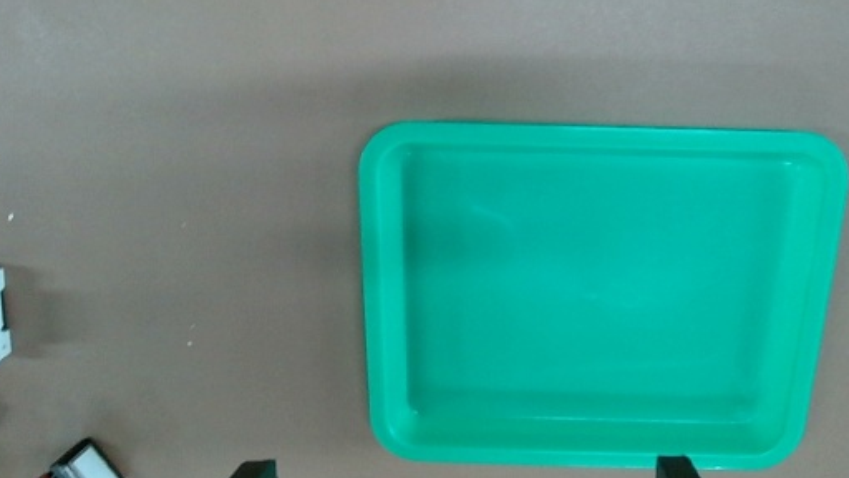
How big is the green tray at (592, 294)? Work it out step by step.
True size ≈ 32.8 cm
Edges: (365, 289), (826, 302)
Size in pixels = √((826 - 365)² + (302 - 289)²) = 461 px
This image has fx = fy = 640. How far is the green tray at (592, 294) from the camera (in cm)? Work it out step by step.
Depth = focal length · true size / size in pixels = 640 · 32.8 / 461 = 45.5 cm
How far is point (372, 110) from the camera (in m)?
0.45
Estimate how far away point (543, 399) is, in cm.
51.4
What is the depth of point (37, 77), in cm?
44.7
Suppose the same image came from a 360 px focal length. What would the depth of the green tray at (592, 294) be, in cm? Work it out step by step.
Depth = focal length · true size / size in pixels = 360 · 32.8 / 461 = 25.6 cm
